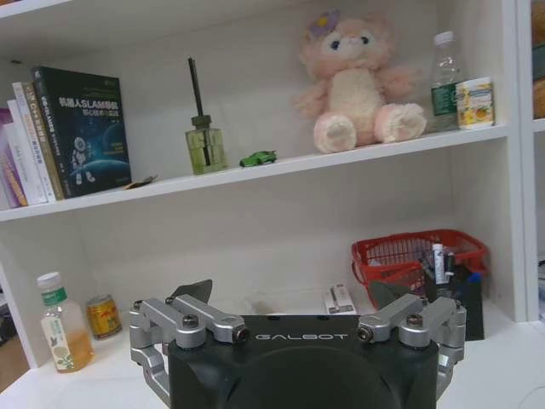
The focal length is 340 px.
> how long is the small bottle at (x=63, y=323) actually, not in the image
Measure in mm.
approx. 206 mm
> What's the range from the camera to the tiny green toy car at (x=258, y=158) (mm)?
approx. 582 mm
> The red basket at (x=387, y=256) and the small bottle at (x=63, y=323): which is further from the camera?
the red basket
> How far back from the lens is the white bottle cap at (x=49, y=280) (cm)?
approx. 65.6 cm
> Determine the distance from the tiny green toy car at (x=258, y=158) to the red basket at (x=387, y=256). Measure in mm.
approx. 423 mm
